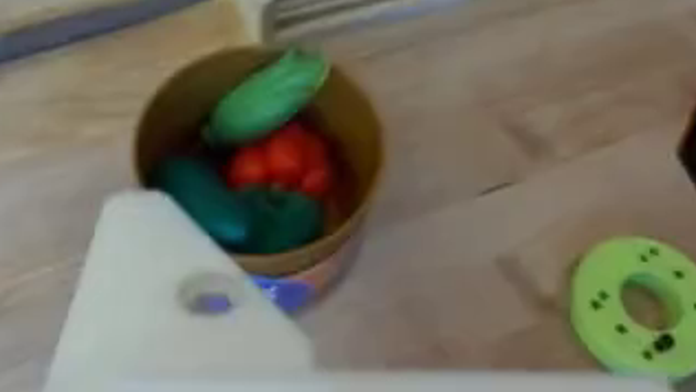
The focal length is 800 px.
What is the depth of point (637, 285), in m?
0.495
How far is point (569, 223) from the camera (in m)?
0.528
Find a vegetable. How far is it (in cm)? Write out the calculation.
Pixel: (283, 161)
Opposite edges: (238, 152), (330, 162)
Span in pixels = √((330 − 238)² + (162 − 152)²) = 93 px
Actual span ≈ 5.5 cm
Depth = focal length × actual span / span in pixels = 800 × 5.5 / 93 = 47.3 cm
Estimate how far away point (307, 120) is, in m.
0.503
